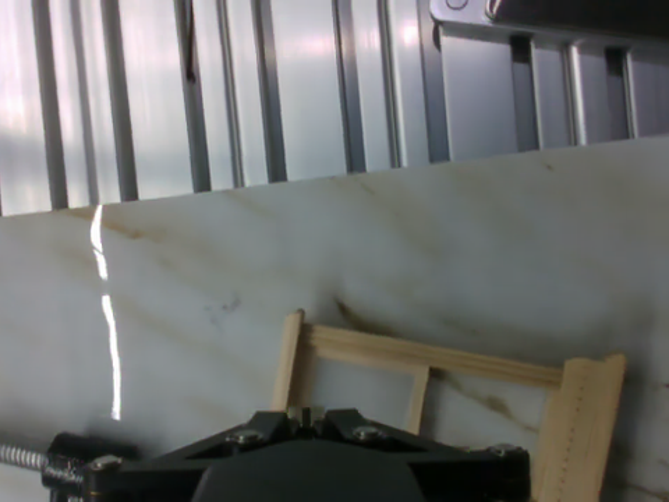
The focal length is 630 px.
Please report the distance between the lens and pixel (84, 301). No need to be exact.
0.33m.
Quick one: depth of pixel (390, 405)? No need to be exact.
0.30m.
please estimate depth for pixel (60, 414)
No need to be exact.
0.34m.
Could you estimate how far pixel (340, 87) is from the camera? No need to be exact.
0.31m.
